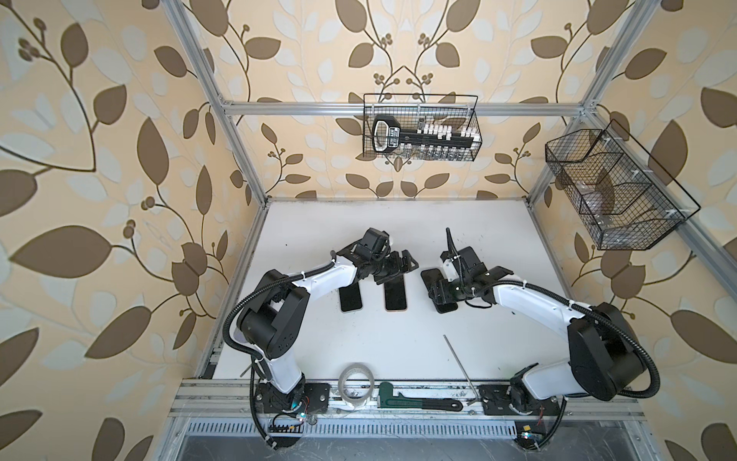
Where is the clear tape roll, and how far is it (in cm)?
(348, 369), 76.7 cm
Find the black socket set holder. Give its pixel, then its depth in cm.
(431, 139), 83.8 cm
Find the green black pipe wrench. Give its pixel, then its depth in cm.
(385, 399), 74.0 cm
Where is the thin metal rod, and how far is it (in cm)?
(478, 398), 75.5 cm
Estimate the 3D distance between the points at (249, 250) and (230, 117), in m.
0.487
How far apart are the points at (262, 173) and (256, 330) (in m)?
0.838
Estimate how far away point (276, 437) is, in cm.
70.7
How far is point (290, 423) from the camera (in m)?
0.744
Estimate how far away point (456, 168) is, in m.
1.135
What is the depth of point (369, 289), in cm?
95.2
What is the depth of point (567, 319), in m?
0.470
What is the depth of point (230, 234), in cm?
102.1
